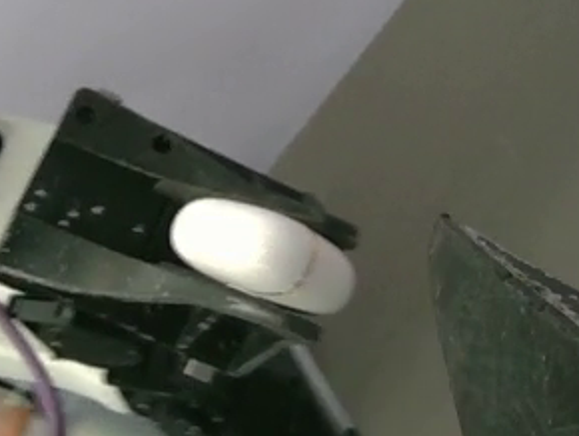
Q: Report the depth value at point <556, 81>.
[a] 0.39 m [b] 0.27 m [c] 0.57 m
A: [c] 0.57 m
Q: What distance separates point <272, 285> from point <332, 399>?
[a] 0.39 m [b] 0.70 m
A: [a] 0.39 m
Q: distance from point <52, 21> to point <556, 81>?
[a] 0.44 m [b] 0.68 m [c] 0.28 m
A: [a] 0.44 m
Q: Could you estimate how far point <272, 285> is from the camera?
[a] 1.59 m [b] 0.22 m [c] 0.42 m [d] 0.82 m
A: [b] 0.22 m
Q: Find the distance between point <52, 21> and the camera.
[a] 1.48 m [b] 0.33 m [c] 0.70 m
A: [c] 0.70 m
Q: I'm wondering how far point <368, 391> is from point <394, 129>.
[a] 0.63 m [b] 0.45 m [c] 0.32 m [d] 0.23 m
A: [d] 0.23 m
